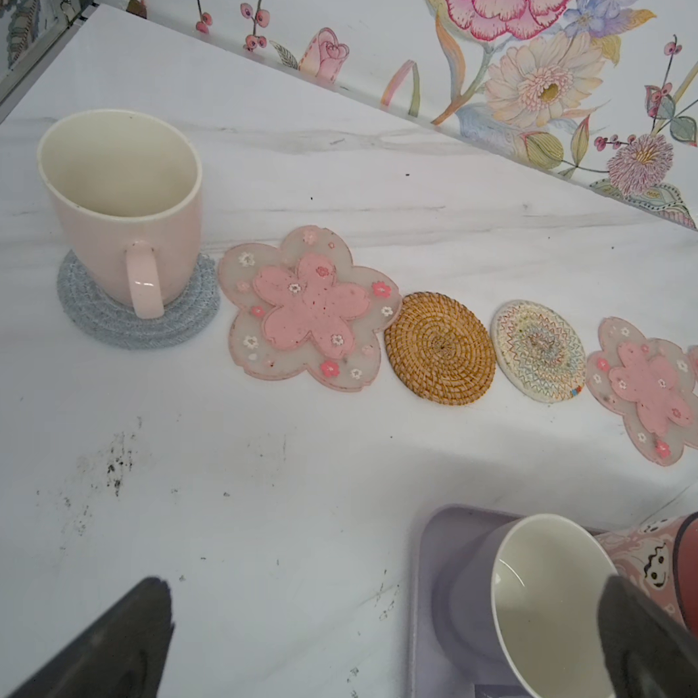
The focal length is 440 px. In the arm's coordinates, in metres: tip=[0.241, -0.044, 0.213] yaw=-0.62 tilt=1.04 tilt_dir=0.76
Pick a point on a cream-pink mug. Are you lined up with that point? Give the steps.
Cream-pink mug: at (123, 201)
Where the gripper would land if lowered straight down: (276, 631)
Offset right in the image ≈ -0.133 m
Offset up in the image ≈ 0.232 m
Image right, in the arm's axes = (cos(yaw), sin(yaw)) = (cos(-0.62), sin(-0.62)) = (0.814, -0.581)
Image up, in the arm's axes = (-sin(yaw), cos(yaw)) = (0.581, 0.814)
Move = offset right × image right + offset up × image up = -0.133 × (0.814, -0.581) + 0.232 × (0.581, 0.814) = (0.027, 0.266) m
New position = tip + move = (0.241, -0.044) + (0.027, 0.266) = (0.268, 0.222) m
Length of the move = √(0.027² + 0.266²) = 0.267 m
Lined up (within 0.02 m)? 0.267 ≥ 0.02, so no
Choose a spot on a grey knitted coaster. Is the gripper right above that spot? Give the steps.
Grey knitted coaster: at (88, 318)
Where the gripper would land if lowered straight down: (276, 631)
Offset right in the image ≈ -0.149 m
Offset up in the image ≈ 0.175 m
Image right, in the arm's axes = (cos(yaw), sin(yaw)) = (cos(-0.62), sin(-0.62)) = (0.814, -0.581)
Image up, in the arm's axes = (-sin(yaw), cos(yaw)) = (0.581, 0.814)
Move = offset right × image right + offset up × image up = -0.149 × (0.814, -0.581) + 0.175 × (0.581, 0.814) = (-0.020, 0.229) m
New position = tip + move = (0.241, -0.044) + (-0.020, 0.229) = (0.221, 0.185) m
Length of the move = √((-0.020)² + 0.229²) = 0.230 m
Lined up (within 0.02 m)? 0.230 ≥ 0.02, so no
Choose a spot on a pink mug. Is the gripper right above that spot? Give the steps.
Pink mug: at (649, 569)
Where the gripper would land if lowered straight down: (276, 631)
Offset right in the image ≈ 0.182 m
Offset up in the image ≈ 0.023 m
Image right, in the arm's axes = (cos(yaw), sin(yaw)) = (cos(-0.62), sin(-0.62)) = (0.814, -0.581)
Image up, in the arm's axes = (-sin(yaw), cos(yaw)) = (0.581, 0.814)
Move = offset right × image right + offset up × image up = 0.182 × (0.814, -0.581) + 0.023 × (0.581, 0.814) = (0.162, -0.087) m
New position = tip + move = (0.241, -0.044) + (0.162, -0.087) = (0.403, -0.131) m
Length of the move = √(0.162² + (-0.087)²) = 0.184 m
Lined up (within 0.02 m)? 0.184 ≥ 0.02, so no
